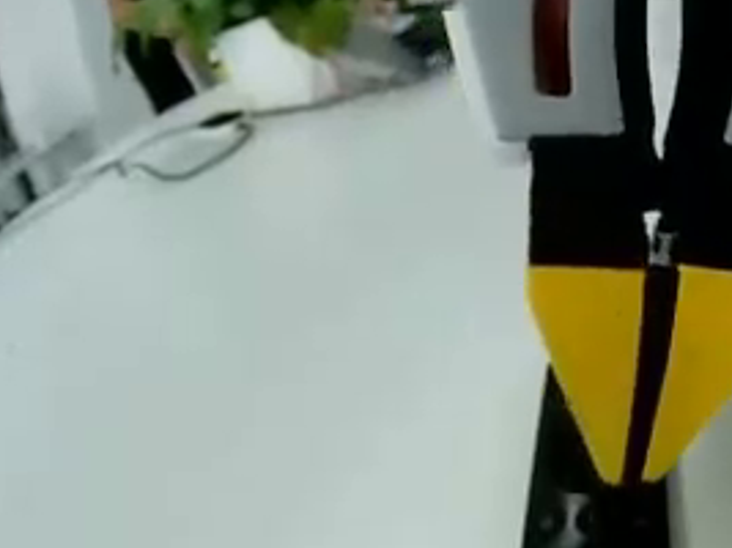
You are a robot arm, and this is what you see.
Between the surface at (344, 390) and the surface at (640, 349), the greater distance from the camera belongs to the surface at (344, 390).
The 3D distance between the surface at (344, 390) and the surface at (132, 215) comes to 421 millimetres.
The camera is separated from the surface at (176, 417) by 242 millimetres.
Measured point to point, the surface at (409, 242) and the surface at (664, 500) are 202 millimetres apart.
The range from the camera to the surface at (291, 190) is 438 millimetres.
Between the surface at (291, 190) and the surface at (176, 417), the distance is 231 millimetres.
